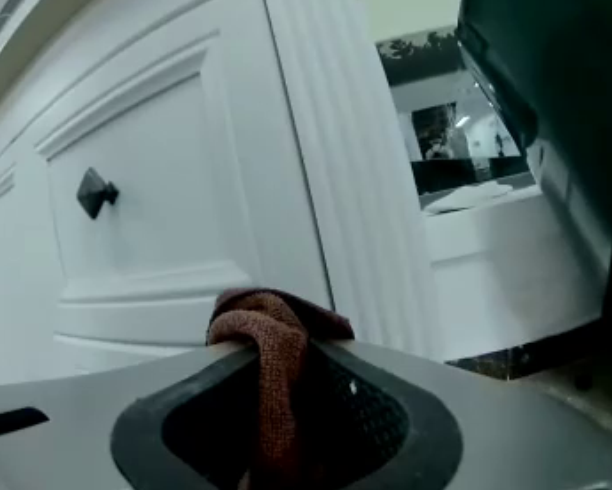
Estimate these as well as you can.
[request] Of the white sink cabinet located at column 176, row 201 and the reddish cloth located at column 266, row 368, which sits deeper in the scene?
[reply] The white sink cabinet
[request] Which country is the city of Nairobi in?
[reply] Kenya
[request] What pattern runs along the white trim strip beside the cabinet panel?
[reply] Lengthwise grooves
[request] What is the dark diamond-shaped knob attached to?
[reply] A white cabinet panel
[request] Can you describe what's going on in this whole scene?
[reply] A gripper with a dark-rimmed opening is holding a reddish-brown cloth in front of white cabinetry. The cabinet has a raised panel and a dark knob, and a large dark object fills the upper right. Beyond it there is a pale area with a shiny, reflective-looking patch.
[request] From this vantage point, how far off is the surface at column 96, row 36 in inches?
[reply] 6.0 inches
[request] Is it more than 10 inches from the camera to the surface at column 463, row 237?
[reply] Yes
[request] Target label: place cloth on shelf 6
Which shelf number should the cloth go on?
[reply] Shelf 6
